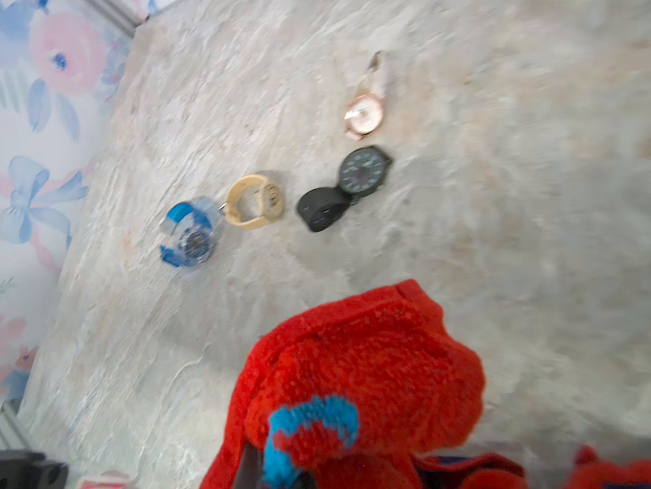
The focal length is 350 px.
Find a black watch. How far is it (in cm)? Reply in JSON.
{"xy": [323, 205], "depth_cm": 27.4}
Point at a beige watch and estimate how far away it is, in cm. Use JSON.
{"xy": [268, 192], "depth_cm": 32.4}
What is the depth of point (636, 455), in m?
0.169
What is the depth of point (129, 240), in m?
0.501
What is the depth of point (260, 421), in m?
0.079
